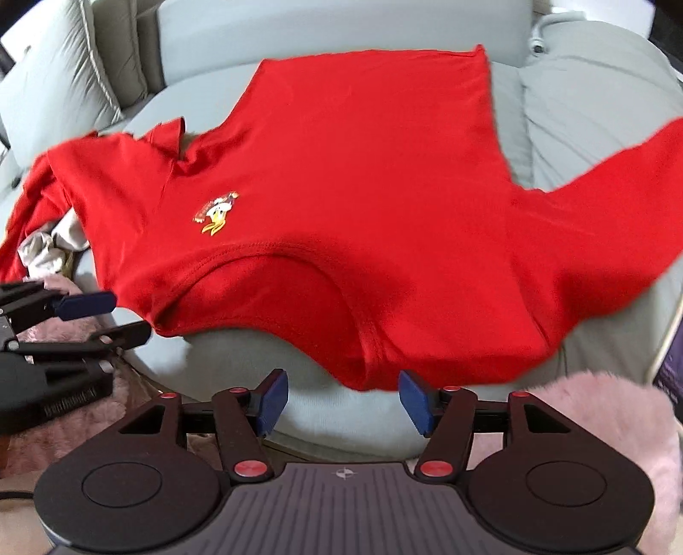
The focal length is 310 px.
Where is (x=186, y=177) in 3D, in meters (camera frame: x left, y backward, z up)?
(0.168, -0.297, 0.137)

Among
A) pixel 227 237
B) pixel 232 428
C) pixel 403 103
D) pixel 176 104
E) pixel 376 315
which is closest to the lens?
pixel 232 428

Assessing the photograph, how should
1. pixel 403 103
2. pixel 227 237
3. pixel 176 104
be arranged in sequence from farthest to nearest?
pixel 176 104 > pixel 403 103 > pixel 227 237

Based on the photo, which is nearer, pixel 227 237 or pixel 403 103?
pixel 227 237

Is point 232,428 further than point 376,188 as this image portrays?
No

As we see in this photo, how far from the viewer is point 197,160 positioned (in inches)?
12.26

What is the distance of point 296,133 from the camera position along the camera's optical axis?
32.6cm

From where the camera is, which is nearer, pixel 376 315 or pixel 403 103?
pixel 376 315

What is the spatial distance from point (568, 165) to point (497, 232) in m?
0.15

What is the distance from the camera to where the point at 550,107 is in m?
0.28

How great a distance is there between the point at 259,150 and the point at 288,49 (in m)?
0.38

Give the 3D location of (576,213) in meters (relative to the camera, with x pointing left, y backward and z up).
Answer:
(-0.193, -0.199, 0.073)

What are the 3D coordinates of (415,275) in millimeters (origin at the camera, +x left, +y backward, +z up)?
(-50, -206, 18)

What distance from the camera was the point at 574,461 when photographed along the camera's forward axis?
0.05 meters

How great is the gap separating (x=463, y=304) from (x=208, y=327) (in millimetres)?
179

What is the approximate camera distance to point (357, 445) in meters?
0.19

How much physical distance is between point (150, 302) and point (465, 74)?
1.605 feet

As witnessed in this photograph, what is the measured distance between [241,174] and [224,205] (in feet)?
0.17

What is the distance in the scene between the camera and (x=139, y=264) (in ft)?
0.82

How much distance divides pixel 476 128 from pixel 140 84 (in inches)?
33.18

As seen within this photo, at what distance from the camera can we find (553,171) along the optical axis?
248mm

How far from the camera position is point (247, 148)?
327 millimetres

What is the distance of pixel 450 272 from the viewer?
0.20m
